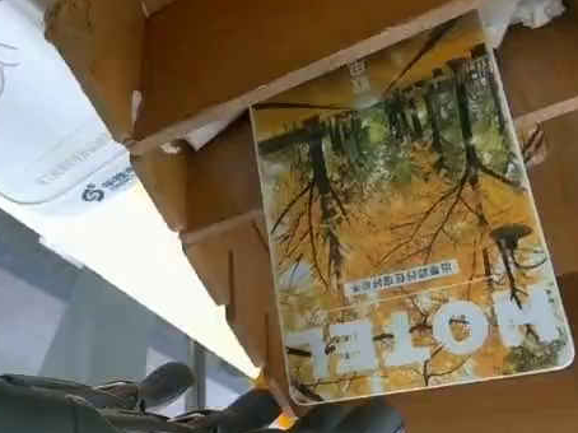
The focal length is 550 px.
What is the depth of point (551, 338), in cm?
9.7
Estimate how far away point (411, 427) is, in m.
0.190
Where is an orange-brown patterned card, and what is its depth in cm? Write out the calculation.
Pixel: (419, 296)
Edges: (271, 252), (528, 188)
Size in the image = √((528 - 271)² + (252 - 188)²) = 265 px
Real size ≈ 5.3 cm
Depth = focal length × real size / size in the image = 550 × 5.3 / 265 = 11.0 cm
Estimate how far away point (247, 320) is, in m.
0.152
